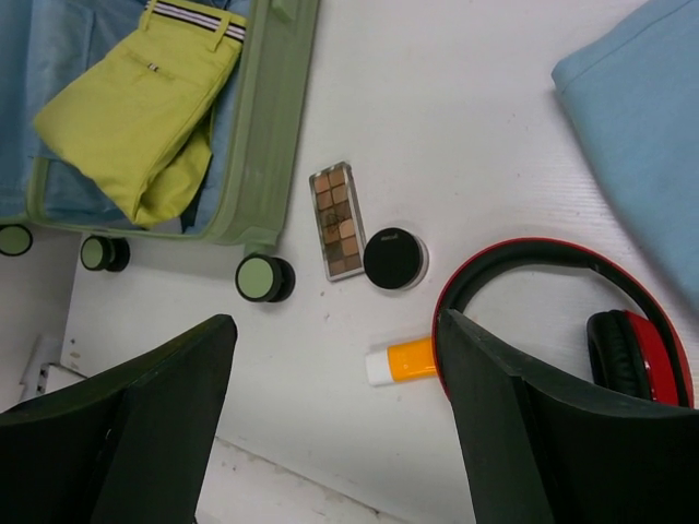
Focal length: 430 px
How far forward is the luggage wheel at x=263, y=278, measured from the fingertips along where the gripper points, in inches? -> 8.5 inches
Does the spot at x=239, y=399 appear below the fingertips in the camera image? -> Yes
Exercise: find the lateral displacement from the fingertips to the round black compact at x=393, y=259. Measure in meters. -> 0.048 meters right
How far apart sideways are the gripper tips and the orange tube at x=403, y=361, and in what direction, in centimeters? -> 5.6 centimeters right
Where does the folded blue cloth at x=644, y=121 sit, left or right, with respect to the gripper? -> Right
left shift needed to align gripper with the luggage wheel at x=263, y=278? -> Yes
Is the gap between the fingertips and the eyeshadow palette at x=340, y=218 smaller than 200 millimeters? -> No
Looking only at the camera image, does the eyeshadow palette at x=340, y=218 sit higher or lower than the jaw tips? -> Higher
